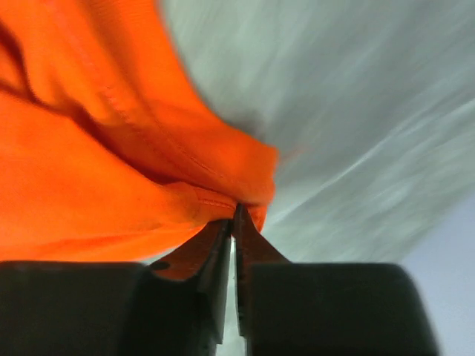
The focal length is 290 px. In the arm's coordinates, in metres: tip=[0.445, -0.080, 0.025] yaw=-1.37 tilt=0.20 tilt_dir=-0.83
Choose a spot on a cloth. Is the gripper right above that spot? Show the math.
Cloth: pixel (111, 148)
Spot straight below the gripper: (230, 198)
Gap right in the image ≈ -0.047 m
Gap up in the image ≈ 0.043 m
Image right, in the arm's axes = (cos(yaw), sin(yaw)) = (cos(-1.37), sin(-1.37)) = (0.199, -0.980)
Image up, in the arm's axes = (-sin(yaw), cos(yaw)) = (0.980, 0.199)
Move = gap right × image right + gap up × image up = -0.047 × (0.199, -0.980) + 0.043 × (0.980, 0.199) = (0.033, 0.055) m
Goal = tip + move = (0.445, -0.080) + (0.033, 0.055) = (0.478, -0.025) m
Length of the move = √(0.033² + 0.055²) = 0.064 m
Lined up (within 0.02 m)? 0.064 ≥ 0.02, so no
